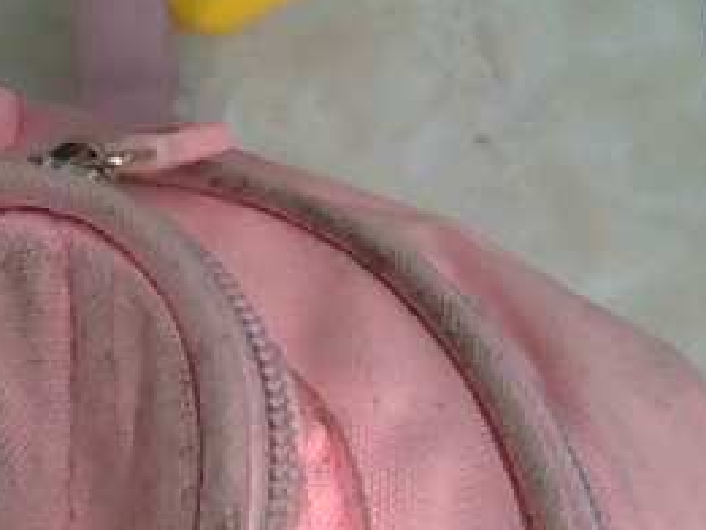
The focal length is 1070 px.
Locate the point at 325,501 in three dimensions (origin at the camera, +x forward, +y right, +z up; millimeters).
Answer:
(117, -3, -26)

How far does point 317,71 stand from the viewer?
1.006 ft

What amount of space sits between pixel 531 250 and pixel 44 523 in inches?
7.45

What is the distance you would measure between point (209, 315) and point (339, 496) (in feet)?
0.099

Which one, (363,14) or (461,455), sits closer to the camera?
(461,455)

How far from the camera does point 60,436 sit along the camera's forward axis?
106mm

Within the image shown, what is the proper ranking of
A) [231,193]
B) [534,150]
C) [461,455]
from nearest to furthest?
[461,455], [231,193], [534,150]

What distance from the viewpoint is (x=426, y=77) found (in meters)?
0.303

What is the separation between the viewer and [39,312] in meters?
0.110

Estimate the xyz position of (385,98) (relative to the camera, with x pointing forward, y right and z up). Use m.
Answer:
(0.300, 0.008, 0.045)

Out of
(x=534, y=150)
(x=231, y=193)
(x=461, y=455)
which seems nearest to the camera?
(x=461, y=455)

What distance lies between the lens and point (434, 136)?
29.3cm

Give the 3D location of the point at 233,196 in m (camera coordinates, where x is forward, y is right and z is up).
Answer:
(0.153, -0.017, 0.010)

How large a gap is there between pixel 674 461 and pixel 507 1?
7.66 inches

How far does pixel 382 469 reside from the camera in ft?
0.399

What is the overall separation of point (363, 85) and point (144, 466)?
0.218 m

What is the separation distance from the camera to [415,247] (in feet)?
0.480

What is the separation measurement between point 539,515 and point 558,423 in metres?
0.021

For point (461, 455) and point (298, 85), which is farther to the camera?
point (298, 85)

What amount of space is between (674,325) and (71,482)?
18.9 centimetres

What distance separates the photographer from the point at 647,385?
15.5 centimetres

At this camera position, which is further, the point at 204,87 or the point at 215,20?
the point at 204,87

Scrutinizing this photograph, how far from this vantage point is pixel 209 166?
157 millimetres
